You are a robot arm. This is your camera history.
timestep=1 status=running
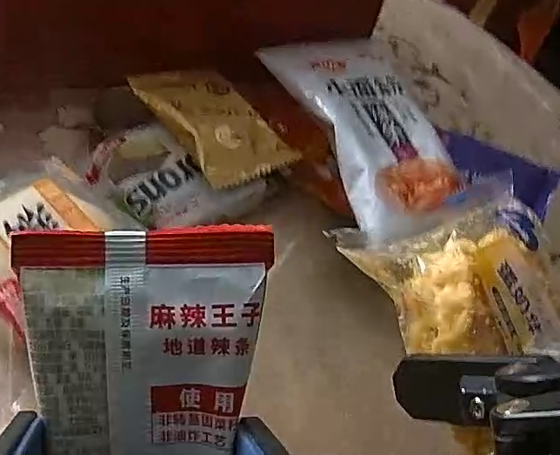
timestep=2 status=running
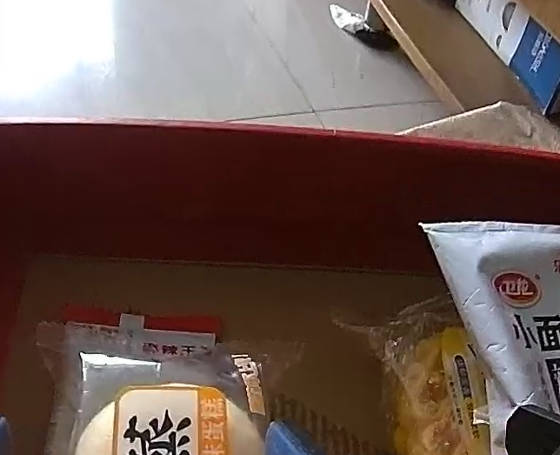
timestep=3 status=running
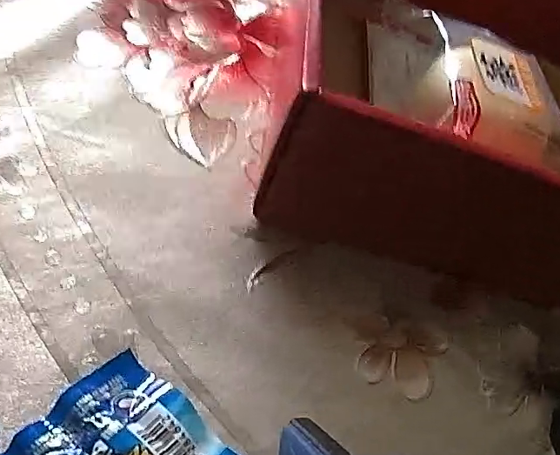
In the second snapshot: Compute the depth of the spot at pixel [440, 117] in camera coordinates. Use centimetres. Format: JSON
{"value_cm": 82.4}
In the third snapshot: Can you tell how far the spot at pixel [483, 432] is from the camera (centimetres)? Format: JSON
{"value_cm": 21.5}
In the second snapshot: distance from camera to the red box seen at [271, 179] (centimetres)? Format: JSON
{"value_cm": 24.0}
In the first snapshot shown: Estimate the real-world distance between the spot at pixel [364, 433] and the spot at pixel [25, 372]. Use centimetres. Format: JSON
{"value_cm": 12.7}
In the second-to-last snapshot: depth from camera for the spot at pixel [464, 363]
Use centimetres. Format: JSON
{"value_cm": 20.8}
